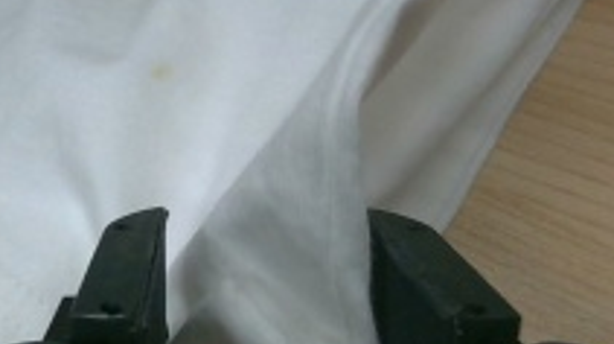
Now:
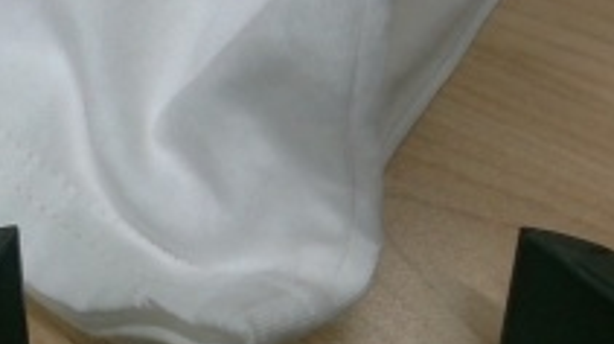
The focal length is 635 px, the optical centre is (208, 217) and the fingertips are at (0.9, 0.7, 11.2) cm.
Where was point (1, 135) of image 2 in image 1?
[23, 292]
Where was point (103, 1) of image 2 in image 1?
[118, 152]
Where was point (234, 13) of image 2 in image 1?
[243, 164]
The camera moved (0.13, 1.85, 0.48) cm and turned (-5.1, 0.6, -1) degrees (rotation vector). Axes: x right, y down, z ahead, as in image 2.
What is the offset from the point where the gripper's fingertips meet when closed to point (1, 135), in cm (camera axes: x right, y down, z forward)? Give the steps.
In image 1: (23, 292)
Lens distortion: small
Corrected for the turn = (23, 292) rotated by (5.1, -0.6, 1) degrees = (16, 232)
Parallax in y = 232 - 135 = 97 px
Pixels from centre = 232 - 217 = 15 px
Depth = (focal length · move down - pixels from centre · move ahead) / parallax = (635 · 1.85 - 15 · 0.48) / 97 = (1174.75 - 7.2) / 97 = 1167.55 / 97 = 12.0 cm
Right of the camera = (x - centre x) · depth / focal length = (1 - 208) · 12.0 / 635 = -3.9 cm
Down from the camera = (y - centre y) · depth / focal length = (135 - 217) · 12.0 / 635 = -1.5 cm
From the fingertips = (right, down, depth) - fingertips = (-3.9, -1.5, 12.0) - (0.9, 0.7, 11.2) = (-4.8, -2.2, 0.8) cm
Between the fingers? no
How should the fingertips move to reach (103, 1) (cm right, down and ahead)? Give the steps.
In image 1: (118, 152)
Lens distortion: small
Corrected for the turn = (118, 152) rotated by (5.1, -0.6, 1) degrees = (112, 92)
Parallax in y = 92 - 1 = 91 px
Pixels from centre = 92 - 217 = -125 px
Depth = (focal length · move down - pixels from centre · move ahead) / parallax = (635 · 1.85 - (-125) · 0.48) / 91 = (1174.75 - (-60)) / 91 = 1234.75 / 91 = 13.6 cm
Right of the camera = (x - centre x) · depth / focal length = (103 - 208) · 13.6 / 635 = -2.2 cm
Down from the camera = (y - centre y) · depth / focal length = (1 - 217) · 13.6 / 635 = -4.6 cm
From the fingertips = (right, down, depth) - fingertips = (-2.2, -4.6, 13.6) - (0.9, 0.7, 11.2) = (-3.1, -5.3, 2.4) cm
Between the fingers? no
